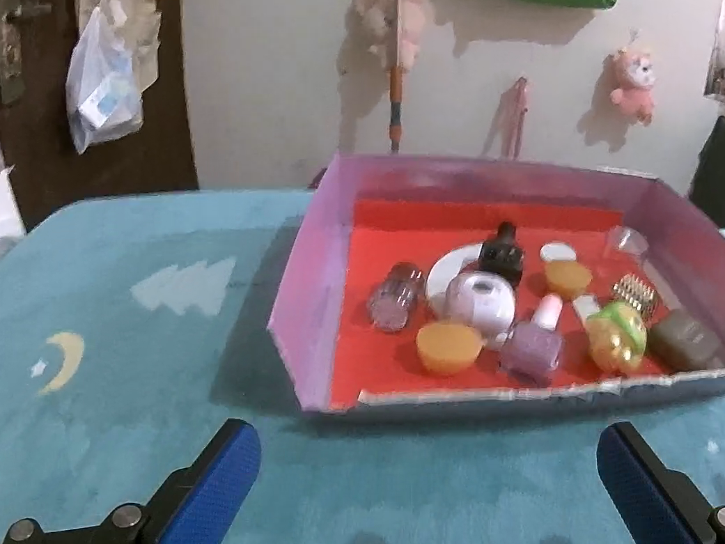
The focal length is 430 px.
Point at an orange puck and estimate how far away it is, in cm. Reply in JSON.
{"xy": [448, 348], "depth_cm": 23.8}
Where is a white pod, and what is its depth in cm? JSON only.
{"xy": [480, 303], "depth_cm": 26.3}
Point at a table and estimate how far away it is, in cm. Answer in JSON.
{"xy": [430, 529], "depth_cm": 17.5}
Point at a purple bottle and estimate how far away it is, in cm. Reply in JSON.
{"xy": [535, 348], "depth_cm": 24.0}
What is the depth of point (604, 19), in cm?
101.5
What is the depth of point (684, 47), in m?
1.043
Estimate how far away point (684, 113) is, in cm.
119.5
